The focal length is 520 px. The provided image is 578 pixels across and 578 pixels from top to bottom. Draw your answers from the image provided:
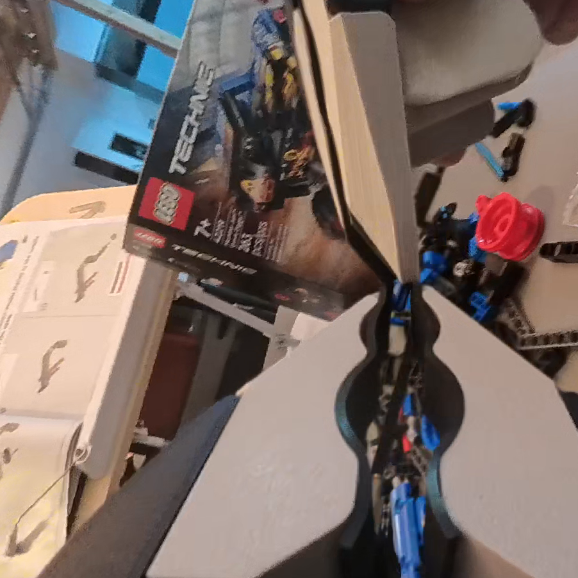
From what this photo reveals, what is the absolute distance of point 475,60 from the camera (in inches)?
5.25

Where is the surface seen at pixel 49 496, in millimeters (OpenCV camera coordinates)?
(-168, 157, 415)

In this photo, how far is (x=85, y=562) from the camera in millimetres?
70

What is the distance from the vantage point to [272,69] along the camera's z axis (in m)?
0.430

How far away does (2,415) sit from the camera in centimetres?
47.1

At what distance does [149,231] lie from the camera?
1.243 ft

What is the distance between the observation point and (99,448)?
0.419 metres

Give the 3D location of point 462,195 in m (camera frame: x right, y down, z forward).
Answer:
(0.122, -0.063, 0.340)

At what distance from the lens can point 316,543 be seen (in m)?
0.066

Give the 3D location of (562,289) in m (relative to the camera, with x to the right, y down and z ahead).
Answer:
(0.129, 0.000, 0.219)

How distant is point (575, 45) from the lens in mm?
270

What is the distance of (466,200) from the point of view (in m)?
0.332

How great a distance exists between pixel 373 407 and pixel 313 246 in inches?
12.02
